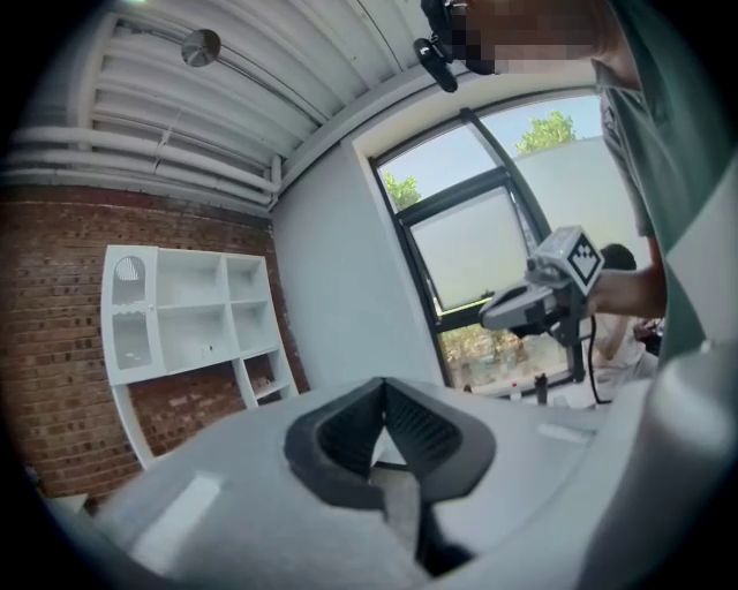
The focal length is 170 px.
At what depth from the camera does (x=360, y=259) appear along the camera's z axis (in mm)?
1094

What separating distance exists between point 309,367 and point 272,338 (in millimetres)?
474

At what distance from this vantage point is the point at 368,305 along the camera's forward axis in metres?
1.081

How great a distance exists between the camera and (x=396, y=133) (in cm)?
111.6

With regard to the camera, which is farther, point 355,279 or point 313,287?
point 313,287

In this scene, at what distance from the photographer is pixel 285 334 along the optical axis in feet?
4.571

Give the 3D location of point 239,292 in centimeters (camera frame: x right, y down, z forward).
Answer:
(-100.8, -1.4, 109.7)

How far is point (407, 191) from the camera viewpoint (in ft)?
4.190

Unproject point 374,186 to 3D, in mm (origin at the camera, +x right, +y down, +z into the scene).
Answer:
(-10, -785, 1144)

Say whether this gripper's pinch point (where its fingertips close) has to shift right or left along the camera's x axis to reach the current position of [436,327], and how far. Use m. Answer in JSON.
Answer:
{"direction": "right", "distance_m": 0.405}

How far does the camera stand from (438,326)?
3.701 ft

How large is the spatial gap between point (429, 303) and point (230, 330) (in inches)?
49.13

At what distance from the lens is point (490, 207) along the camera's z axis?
3.428 ft

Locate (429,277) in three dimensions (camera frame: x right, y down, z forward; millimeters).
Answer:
(407, -128, 1276)

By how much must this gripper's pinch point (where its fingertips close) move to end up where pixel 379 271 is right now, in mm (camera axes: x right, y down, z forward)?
(18, -190, 923)

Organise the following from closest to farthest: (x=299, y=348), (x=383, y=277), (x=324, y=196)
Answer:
(x=383, y=277) < (x=324, y=196) < (x=299, y=348)

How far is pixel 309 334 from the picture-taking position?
1.351 m

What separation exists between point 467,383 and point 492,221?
1.199 meters

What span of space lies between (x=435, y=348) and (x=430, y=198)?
1.058m

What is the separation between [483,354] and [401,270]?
2.764ft

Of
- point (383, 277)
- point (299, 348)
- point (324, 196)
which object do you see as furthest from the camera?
point (299, 348)

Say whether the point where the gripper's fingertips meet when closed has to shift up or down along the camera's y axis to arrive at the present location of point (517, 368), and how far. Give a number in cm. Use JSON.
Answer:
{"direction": "down", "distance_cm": 47.6}

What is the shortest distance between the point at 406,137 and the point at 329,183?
79.2 centimetres

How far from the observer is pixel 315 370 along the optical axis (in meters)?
1.348

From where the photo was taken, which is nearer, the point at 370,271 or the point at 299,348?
the point at 370,271

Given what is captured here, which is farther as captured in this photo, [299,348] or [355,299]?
[299,348]

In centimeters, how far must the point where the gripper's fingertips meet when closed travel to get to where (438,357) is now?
115.0
